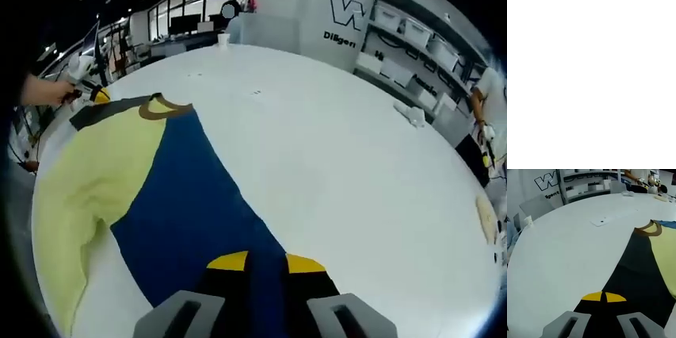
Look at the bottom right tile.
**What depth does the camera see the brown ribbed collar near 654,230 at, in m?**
0.21 m

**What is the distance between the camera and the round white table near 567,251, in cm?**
22 cm

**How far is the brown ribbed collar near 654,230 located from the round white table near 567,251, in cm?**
28 cm

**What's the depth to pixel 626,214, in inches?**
12 in

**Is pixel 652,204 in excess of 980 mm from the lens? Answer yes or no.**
no

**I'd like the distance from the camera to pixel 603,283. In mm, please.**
142 mm

